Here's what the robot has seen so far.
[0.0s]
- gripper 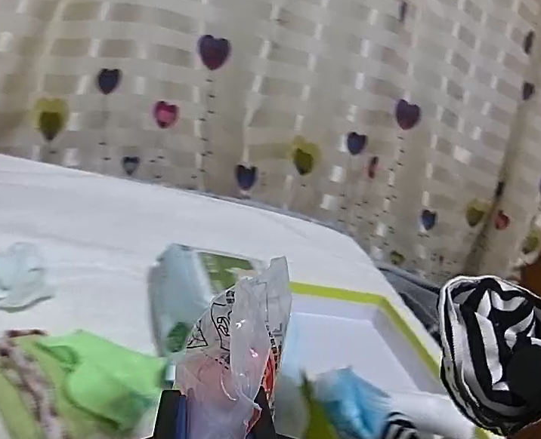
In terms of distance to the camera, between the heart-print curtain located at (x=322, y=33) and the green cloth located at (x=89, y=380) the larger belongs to the heart-print curtain.
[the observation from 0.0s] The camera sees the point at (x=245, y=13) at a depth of 733 millimeters.
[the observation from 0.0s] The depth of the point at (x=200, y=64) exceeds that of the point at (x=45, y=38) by 165 millimeters.
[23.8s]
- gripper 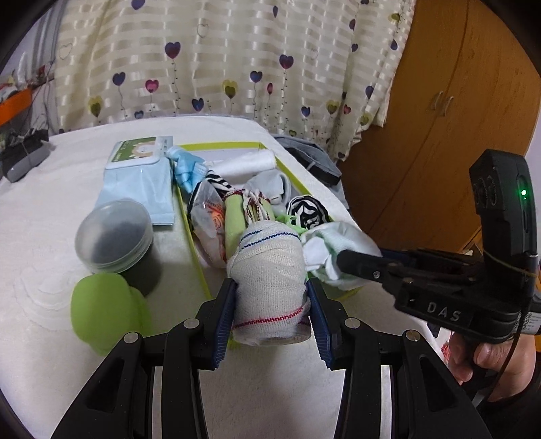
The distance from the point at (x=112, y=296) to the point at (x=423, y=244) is 992 millimeters.
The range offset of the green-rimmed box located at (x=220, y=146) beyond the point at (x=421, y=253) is 161 millimeters.
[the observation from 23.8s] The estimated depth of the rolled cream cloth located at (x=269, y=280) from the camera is 102 millimeters.
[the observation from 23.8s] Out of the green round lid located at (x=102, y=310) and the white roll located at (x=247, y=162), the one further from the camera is the white roll.
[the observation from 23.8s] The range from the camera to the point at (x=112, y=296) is 93 millimeters.
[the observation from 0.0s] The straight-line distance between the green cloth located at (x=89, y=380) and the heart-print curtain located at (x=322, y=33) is 735 millimeters.
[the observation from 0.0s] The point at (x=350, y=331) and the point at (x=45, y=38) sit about 610 millimeters from each other.
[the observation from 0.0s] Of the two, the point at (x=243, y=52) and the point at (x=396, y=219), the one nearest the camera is the point at (x=243, y=52).
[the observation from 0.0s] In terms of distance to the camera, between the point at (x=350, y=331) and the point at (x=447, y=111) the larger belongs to the point at (x=447, y=111).
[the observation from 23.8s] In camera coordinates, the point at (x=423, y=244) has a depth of 725 millimeters.
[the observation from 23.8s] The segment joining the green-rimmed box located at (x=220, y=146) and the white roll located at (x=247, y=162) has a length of 97 millimeters.
